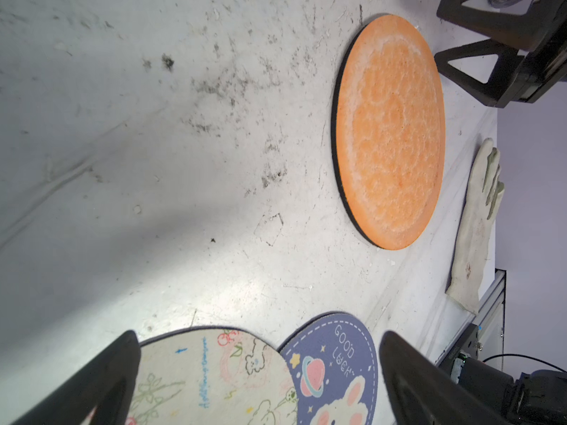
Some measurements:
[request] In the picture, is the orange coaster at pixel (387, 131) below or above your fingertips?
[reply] above
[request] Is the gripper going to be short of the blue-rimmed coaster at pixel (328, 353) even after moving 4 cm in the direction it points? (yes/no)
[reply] yes
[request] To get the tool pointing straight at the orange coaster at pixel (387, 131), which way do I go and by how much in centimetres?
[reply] right: 11.9, then up: 4.7
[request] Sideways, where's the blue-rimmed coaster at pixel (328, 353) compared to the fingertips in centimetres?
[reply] right: 5.6
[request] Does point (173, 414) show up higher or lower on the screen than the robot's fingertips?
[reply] lower
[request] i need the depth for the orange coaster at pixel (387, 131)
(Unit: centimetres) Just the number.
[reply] 23.0
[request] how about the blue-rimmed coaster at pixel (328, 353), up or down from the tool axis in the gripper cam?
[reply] down
